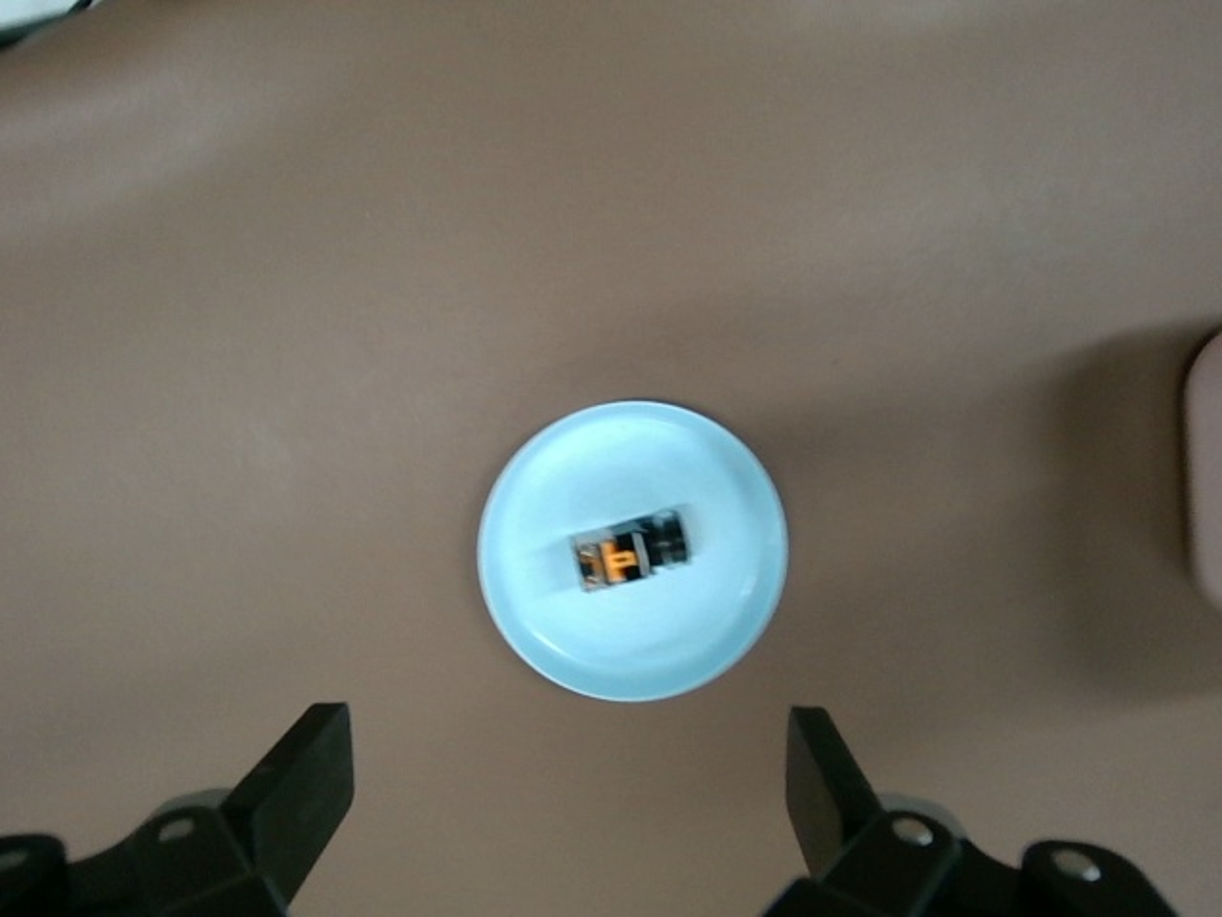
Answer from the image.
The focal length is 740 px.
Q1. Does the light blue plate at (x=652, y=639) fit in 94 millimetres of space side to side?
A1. No.

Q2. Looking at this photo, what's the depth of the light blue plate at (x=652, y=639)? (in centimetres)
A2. 46.8

